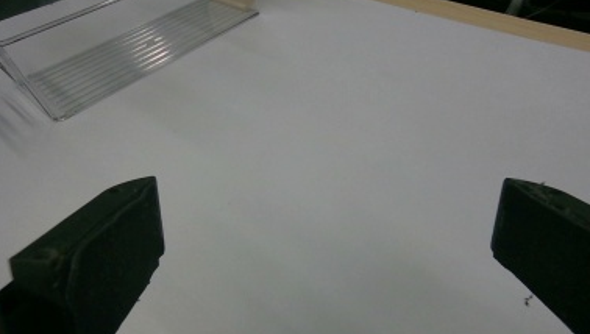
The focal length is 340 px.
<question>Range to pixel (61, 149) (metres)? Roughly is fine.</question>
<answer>0.26</answer>
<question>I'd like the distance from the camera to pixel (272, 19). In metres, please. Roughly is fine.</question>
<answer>0.39</answer>
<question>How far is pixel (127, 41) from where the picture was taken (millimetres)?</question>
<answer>374</answer>
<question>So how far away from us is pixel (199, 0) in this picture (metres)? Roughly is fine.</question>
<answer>0.43</answer>
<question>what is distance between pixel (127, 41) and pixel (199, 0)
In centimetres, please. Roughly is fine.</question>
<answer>11</answer>
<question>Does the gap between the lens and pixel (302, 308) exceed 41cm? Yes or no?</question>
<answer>No</answer>
